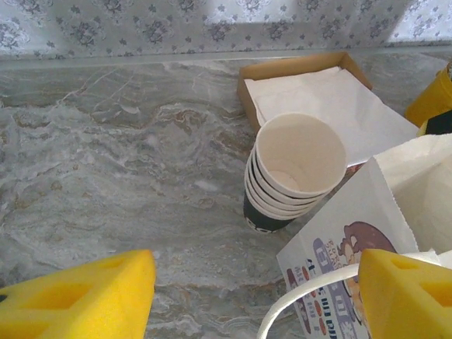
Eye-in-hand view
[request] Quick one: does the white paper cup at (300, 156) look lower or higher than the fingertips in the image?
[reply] higher
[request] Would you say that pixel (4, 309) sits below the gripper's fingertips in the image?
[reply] yes
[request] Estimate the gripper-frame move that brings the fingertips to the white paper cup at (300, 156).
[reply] 1.9 inches to the right, 3.0 inches down and 9.1 inches forward
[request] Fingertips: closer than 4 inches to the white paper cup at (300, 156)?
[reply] no
